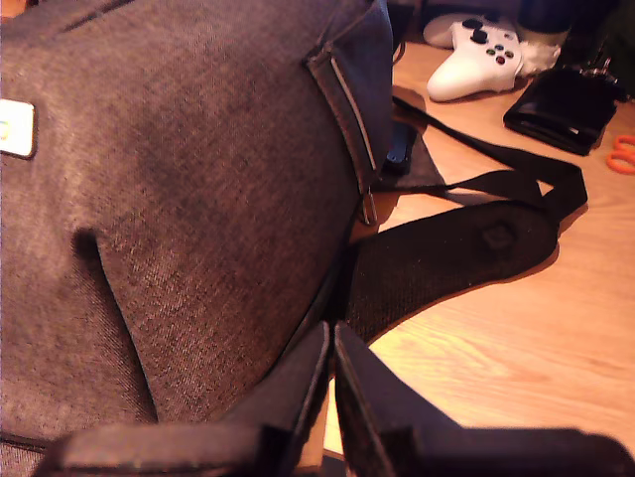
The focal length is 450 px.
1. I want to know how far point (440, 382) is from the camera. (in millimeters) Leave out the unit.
325
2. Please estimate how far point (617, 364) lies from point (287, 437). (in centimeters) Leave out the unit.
33.6
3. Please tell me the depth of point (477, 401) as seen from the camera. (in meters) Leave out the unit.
0.313
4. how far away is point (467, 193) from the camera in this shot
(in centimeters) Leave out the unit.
41.8
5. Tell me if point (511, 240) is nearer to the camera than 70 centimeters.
yes
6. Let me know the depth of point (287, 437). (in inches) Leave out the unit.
2.8
